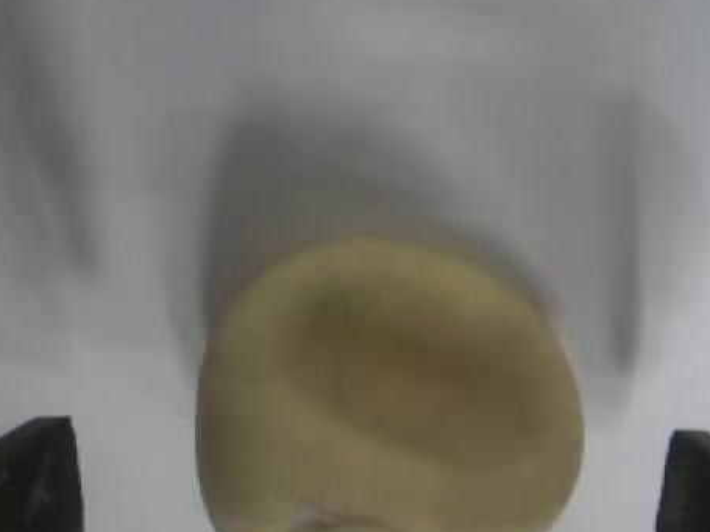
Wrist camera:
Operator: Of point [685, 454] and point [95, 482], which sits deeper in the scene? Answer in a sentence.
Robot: The farther one is point [95, 482].
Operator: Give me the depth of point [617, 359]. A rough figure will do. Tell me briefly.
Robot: Close to 15 centimeters.
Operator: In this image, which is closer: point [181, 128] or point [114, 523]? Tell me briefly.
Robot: Point [181, 128].
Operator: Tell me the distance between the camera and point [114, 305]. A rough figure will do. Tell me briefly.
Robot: Looks like 15 centimeters.
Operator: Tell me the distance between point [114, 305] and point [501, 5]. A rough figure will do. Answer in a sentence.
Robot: I get 9 centimeters.
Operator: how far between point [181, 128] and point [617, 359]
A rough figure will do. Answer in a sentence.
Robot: The distance is about 9 centimeters.
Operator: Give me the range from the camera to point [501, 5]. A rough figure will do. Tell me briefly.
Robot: 13 centimeters, roughly.
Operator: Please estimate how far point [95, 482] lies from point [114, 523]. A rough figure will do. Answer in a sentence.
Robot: That's roughly 1 centimeter.
